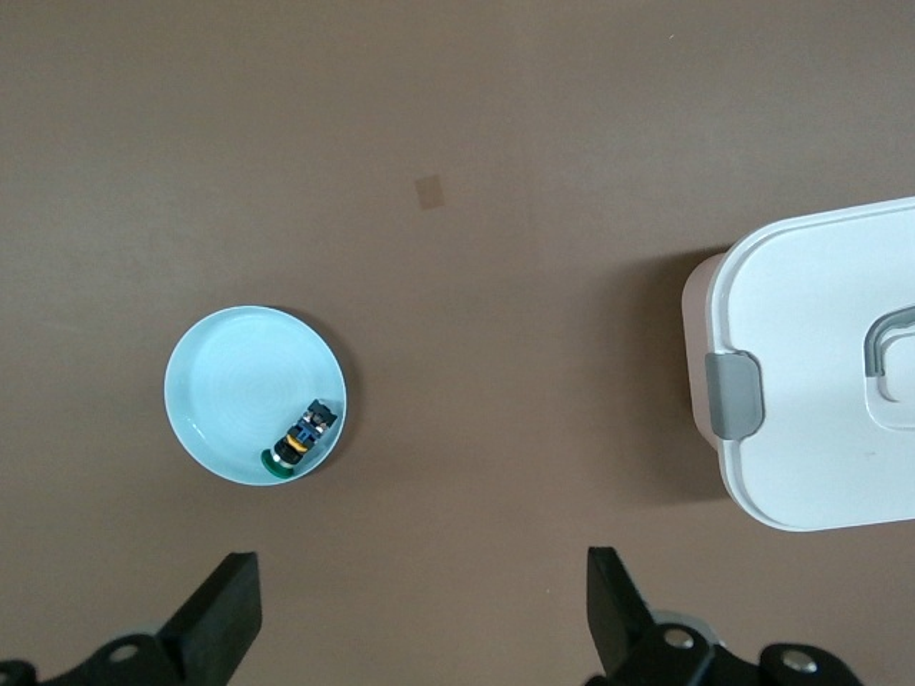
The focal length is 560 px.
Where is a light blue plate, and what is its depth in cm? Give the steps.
Position in the image: (249, 368)
Opposite edges: (165, 395), (345, 395)
Size in pixels = 345 - 165 = 180 px
True size ≈ 18.5 cm
Distance = focal length * true size / size in pixels = 560 * 18.5 / 180 = 57.6 cm
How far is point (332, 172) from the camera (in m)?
0.535
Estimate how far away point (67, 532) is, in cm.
60.4
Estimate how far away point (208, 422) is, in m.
0.577
